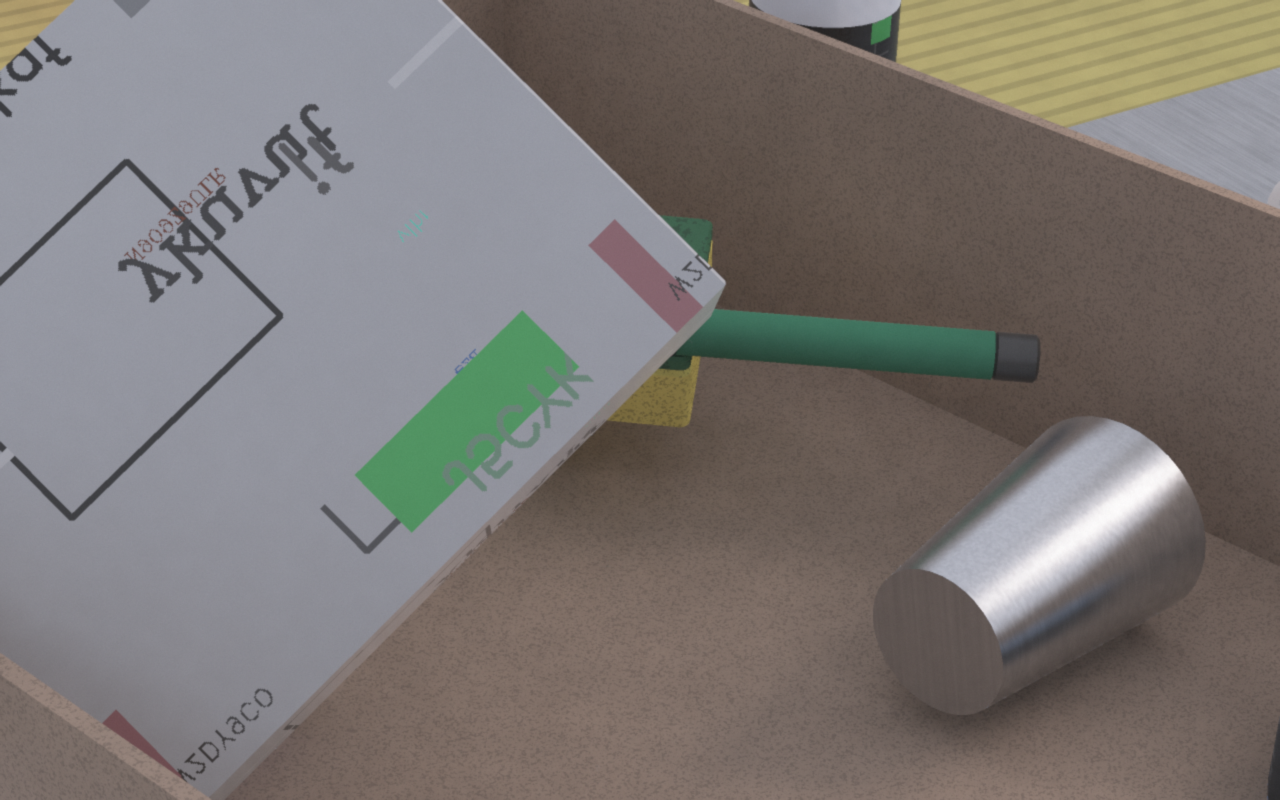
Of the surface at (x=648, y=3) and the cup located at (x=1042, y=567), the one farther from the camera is the surface at (x=648, y=3).
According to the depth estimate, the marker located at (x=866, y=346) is 84.1 cm from the camera.
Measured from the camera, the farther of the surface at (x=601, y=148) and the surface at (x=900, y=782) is the surface at (x=601, y=148).
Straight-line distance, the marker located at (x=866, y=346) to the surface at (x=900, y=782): 14.3 cm.
